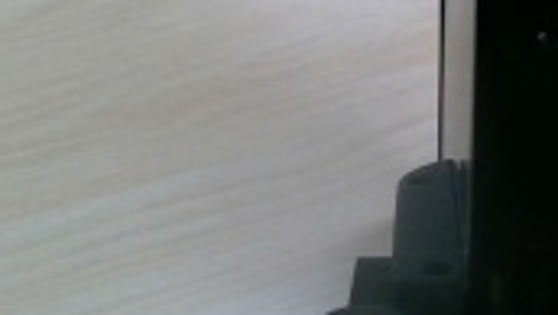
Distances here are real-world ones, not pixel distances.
pixel (160,118) ↔ pixel (180,183) distance: 1.4 in
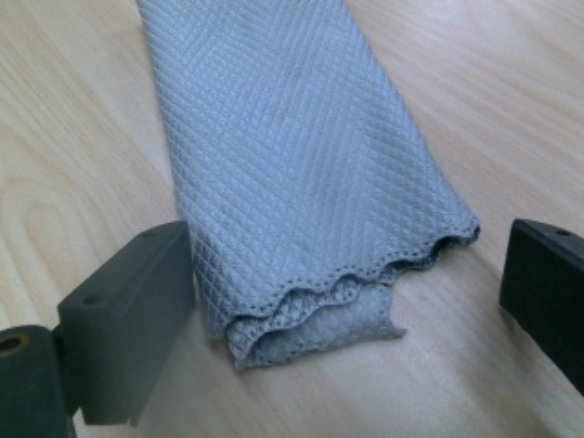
pixel (402,338) ↔ the cloth @ (291,137) distance: 2.5 in
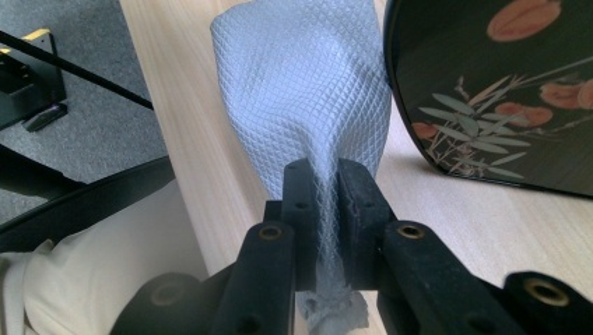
pixel (125,62) ↔ the pale blue-grey waffle cloth @ (308,90) distance: 45.7 in
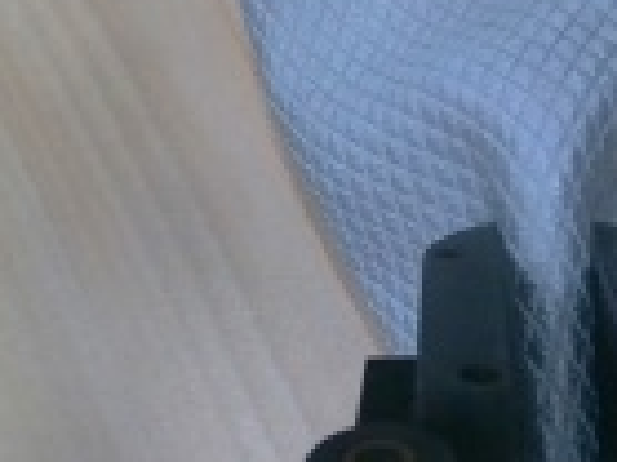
pixel (19,326) ↔ pixel (508,250) distance: 3.7 in
